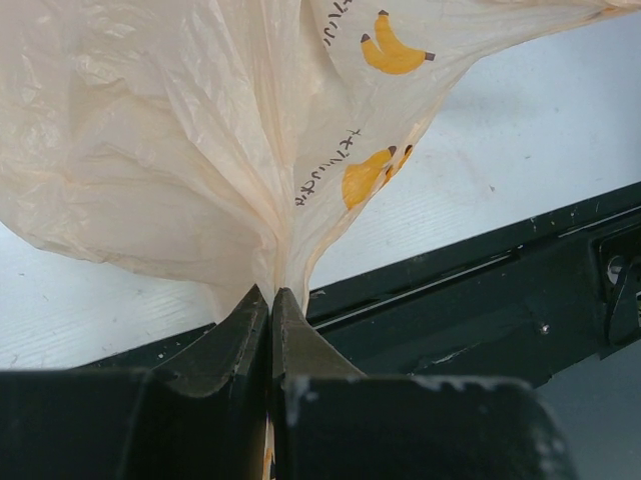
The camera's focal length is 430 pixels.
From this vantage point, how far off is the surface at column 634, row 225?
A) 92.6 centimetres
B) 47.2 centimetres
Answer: B
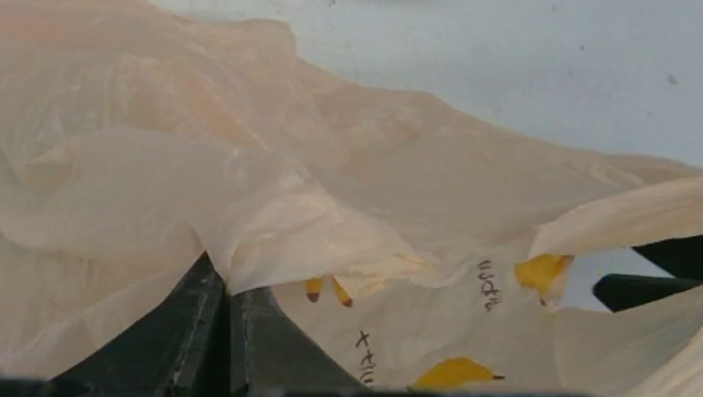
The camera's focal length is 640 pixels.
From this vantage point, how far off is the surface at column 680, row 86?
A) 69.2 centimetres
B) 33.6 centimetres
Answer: A
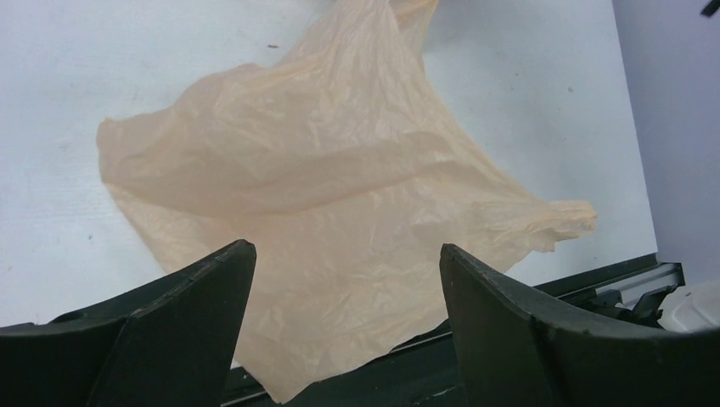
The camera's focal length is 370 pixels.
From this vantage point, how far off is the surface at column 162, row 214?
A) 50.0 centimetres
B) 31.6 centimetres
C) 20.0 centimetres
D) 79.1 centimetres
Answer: B
